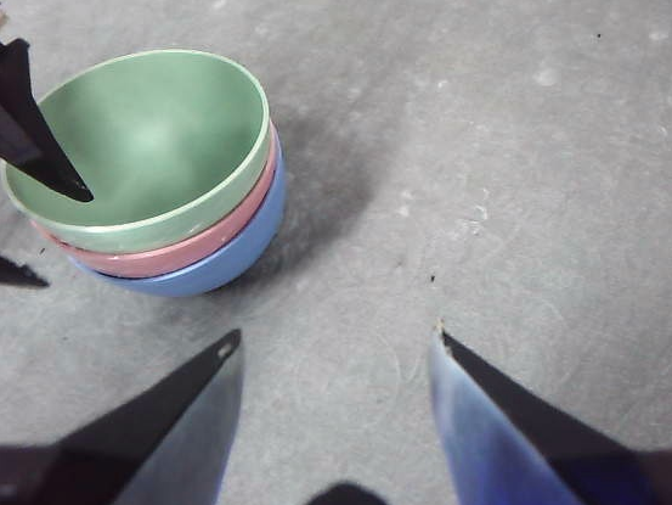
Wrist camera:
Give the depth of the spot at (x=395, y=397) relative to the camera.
Approx. 0.320 m.
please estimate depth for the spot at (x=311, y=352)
Approx. 0.343 m.
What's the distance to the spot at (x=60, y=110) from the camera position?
Approx. 0.332 m.
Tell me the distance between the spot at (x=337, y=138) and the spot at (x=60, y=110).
Approx. 0.190 m.
